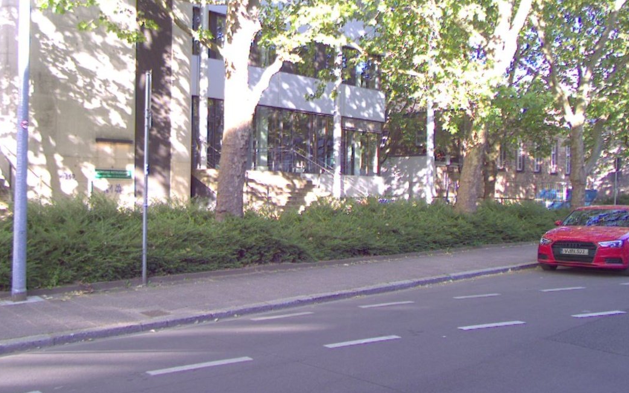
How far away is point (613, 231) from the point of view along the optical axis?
13129 millimetres

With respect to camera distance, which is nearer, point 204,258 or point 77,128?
point 204,258

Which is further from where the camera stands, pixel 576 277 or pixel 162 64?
pixel 162 64

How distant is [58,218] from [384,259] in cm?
705

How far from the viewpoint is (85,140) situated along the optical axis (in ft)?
54.7

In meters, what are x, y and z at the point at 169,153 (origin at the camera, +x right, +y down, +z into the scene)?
(-4.68, -1.34, 18.84)

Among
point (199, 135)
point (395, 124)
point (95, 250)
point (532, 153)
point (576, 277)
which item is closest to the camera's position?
point (95, 250)

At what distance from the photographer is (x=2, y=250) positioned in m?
7.98

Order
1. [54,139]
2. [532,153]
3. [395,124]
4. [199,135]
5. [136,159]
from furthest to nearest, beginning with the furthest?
[532,153]
[395,124]
[199,135]
[136,159]
[54,139]

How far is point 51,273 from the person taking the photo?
8153 millimetres

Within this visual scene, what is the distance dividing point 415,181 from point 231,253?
3560cm

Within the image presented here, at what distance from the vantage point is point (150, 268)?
9.30m

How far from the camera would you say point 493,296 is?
9.73m

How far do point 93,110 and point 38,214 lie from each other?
26.5ft

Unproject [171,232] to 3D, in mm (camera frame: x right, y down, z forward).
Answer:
(-2472, 610, 10162)

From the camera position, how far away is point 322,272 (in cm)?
1114

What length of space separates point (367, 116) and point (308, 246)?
76.5ft

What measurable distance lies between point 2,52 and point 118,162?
14.4 ft

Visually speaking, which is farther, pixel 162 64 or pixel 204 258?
pixel 162 64

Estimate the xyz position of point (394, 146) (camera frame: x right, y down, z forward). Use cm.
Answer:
(649, -397, 5132)

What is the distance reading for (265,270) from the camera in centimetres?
1081

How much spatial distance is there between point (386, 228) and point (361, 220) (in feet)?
2.29

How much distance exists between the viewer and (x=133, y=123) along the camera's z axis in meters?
17.8
